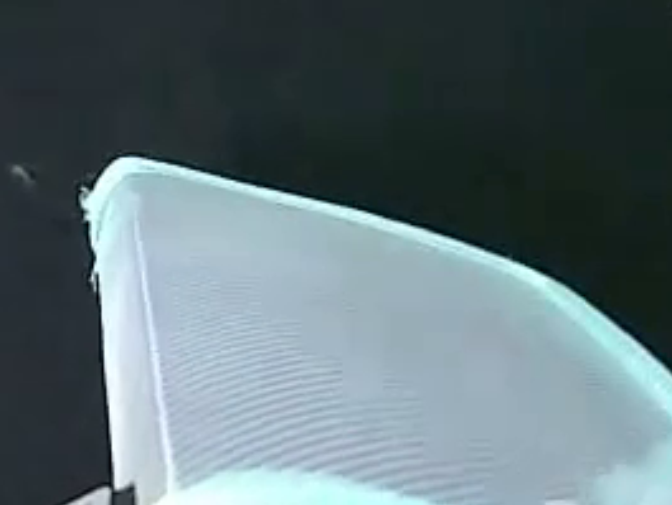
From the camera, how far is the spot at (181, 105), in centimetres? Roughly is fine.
The spot at (181, 105) has a depth from the camera of 39 centimetres.
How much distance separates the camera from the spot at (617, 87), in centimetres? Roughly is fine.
From the viewpoint of this photo, the spot at (617, 87) is 40 centimetres away.
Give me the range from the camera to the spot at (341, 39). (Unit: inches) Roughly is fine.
The distance between the lens and the spot at (341, 39) is 16 inches.
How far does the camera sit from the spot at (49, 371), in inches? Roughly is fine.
The spot at (49, 371) appears at a camera distance of 14 inches.
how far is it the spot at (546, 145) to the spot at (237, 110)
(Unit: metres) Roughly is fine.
Taking depth into account, the spot at (546, 145) and the spot at (237, 110) are 0.10 metres apart.
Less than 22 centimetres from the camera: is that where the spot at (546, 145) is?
no
